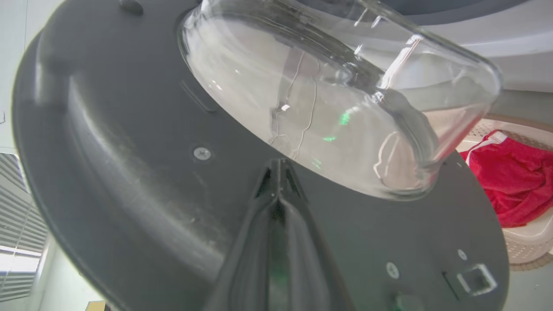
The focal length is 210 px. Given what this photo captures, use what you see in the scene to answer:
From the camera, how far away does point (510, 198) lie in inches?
14.85

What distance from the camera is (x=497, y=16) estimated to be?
237 mm

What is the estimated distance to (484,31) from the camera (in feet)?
0.89
